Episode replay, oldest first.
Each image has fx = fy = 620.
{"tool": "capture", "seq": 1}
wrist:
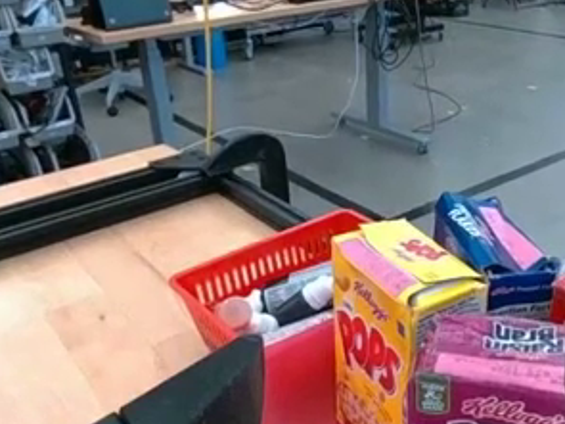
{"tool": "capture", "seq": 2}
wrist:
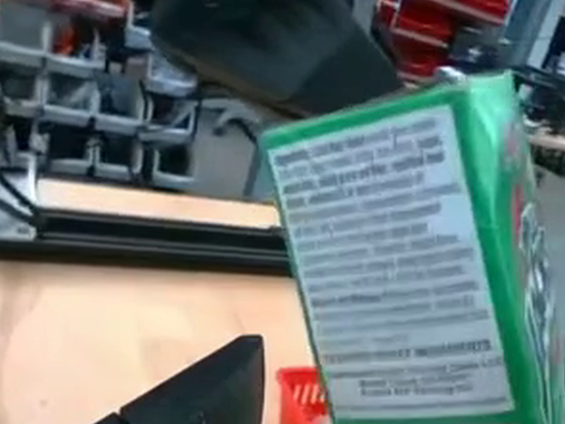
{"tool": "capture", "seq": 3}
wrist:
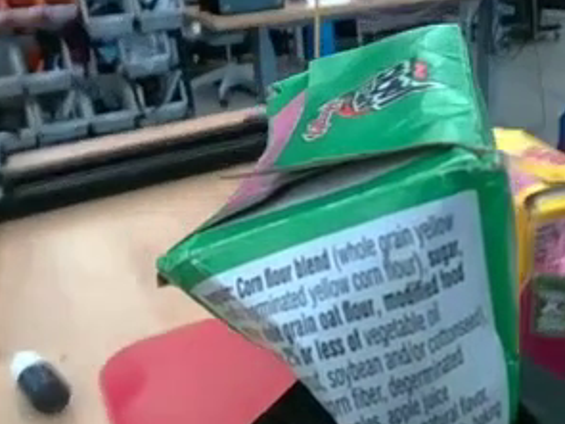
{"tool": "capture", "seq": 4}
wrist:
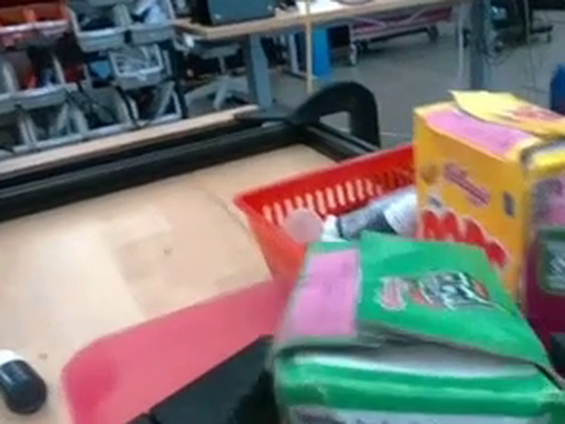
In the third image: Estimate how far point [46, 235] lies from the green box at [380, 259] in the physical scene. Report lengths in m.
0.49 m
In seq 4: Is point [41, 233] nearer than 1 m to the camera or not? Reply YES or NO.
YES
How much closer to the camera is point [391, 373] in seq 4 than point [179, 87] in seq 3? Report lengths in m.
2.09 m
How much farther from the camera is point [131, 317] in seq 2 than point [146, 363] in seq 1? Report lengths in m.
0.09 m
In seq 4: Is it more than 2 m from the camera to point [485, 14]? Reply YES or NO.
YES
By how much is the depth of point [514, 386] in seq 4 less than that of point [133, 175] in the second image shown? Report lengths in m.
2.14 m
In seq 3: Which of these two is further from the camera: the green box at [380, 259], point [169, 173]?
point [169, 173]
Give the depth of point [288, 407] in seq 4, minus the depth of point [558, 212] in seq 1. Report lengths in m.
-2.25 m
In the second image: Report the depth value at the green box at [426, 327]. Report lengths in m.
0.11 m
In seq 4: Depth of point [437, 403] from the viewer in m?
0.08 m
